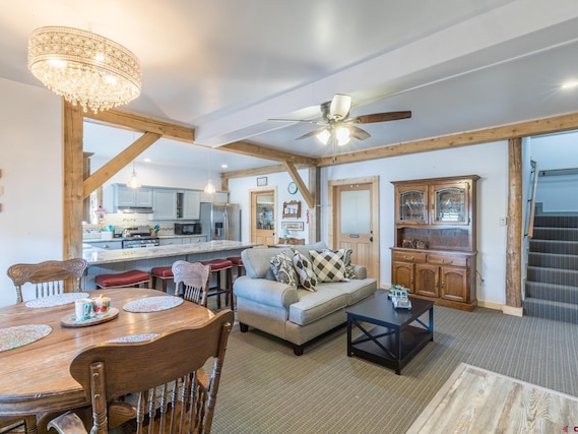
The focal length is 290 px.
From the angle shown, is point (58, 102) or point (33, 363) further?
point (58, 102)

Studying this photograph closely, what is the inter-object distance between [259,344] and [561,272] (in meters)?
4.37

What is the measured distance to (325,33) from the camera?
2006mm

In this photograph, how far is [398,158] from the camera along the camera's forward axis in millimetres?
5290

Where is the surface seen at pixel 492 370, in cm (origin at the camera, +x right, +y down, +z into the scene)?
(179, 135, 265)

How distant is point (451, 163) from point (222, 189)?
222 inches

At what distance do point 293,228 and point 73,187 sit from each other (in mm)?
4529

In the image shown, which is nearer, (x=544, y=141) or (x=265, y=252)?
(x=265, y=252)

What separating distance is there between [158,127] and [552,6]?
370 centimetres

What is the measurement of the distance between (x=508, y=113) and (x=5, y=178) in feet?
17.9

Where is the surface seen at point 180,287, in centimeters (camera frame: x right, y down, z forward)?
(-93, 60, 244)

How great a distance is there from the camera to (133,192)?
600 cm

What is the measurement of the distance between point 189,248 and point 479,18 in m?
3.87

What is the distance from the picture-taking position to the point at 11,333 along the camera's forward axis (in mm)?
1391

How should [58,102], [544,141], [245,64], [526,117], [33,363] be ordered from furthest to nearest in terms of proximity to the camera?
[544,141] > [526,117] > [58,102] > [245,64] > [33,363]

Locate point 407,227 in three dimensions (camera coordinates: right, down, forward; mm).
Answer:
(1960, 168, 4911)

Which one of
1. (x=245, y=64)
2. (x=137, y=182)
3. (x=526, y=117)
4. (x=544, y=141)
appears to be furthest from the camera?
(x=544, y=141)

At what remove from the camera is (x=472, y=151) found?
4.57 meters

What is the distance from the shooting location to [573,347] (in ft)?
10.2

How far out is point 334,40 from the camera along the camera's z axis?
6.84ft

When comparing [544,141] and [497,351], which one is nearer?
[497,351]

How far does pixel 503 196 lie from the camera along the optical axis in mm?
4325

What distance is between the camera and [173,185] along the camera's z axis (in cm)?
703
